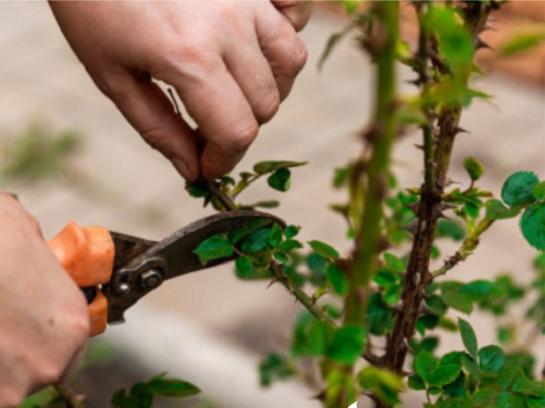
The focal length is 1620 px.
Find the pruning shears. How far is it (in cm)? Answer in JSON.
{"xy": [138, 261], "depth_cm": 70.2}
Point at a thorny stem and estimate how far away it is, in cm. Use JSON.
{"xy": [273, 265], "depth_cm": 70.0}
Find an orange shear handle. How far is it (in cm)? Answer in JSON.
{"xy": [87, 264], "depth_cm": 66.7}
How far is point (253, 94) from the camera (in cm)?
71.9
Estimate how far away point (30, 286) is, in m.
0.615
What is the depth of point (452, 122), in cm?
65.0
